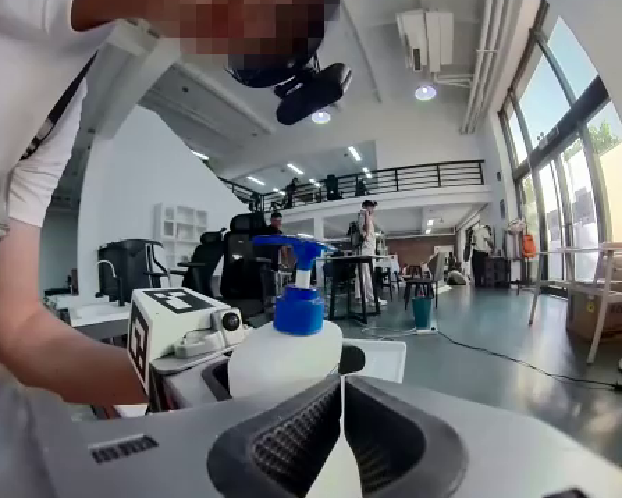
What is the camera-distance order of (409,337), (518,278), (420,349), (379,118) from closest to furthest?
(420,349)
(409,337)
(518,278)
(379,118)

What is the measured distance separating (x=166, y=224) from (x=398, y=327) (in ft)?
14.099

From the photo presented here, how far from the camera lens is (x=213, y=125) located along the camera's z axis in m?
7.557

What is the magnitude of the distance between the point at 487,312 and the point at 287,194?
25.641 feet

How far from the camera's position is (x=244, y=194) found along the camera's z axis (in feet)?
29.345

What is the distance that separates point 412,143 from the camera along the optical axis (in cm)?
611.8

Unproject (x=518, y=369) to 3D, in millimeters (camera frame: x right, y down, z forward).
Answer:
(1293, 744, 805)

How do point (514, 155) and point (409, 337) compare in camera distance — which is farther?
point (514, 155)

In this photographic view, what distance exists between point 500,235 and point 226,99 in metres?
9.249

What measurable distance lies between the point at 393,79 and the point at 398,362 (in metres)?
7.724

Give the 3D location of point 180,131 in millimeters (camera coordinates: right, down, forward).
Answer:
(-5355, -4778, 7533)

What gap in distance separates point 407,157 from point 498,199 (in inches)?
124.19

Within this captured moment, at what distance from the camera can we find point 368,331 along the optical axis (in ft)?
6.682

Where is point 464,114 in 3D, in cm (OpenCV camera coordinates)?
(478.9, -459.6, 523.8)

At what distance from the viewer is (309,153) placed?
25.599 ft

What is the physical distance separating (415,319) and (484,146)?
6102 millimetres

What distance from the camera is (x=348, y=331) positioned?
2.098 metres

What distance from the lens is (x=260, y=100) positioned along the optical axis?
6.706 meters

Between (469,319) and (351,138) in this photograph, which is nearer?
(469,319)

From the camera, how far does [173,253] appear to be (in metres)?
3.813

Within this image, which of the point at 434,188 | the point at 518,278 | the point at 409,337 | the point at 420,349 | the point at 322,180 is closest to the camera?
the point at 420,349

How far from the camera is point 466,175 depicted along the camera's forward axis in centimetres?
532.3
